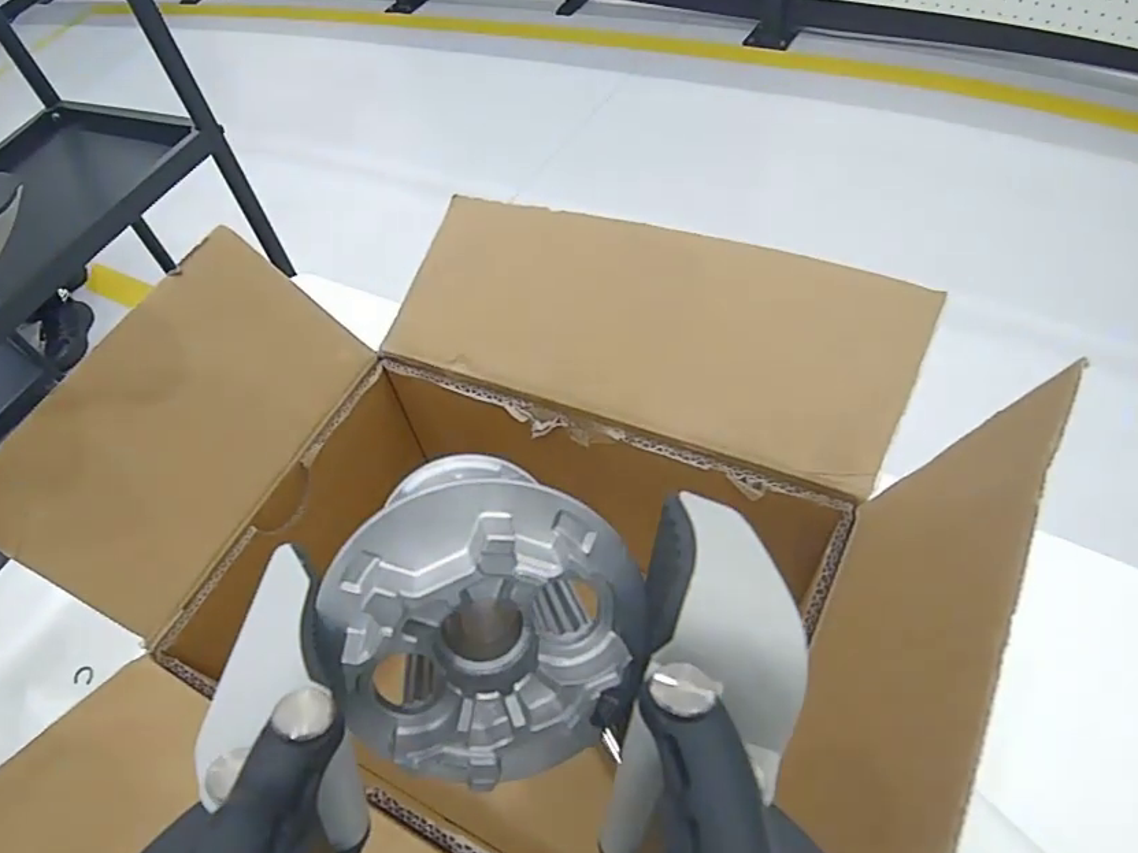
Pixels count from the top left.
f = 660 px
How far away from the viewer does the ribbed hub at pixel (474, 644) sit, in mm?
109 mm
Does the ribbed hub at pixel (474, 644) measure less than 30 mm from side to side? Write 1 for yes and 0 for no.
0
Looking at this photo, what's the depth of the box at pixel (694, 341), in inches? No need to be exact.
14 in
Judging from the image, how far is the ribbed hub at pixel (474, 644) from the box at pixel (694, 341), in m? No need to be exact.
0.29 m
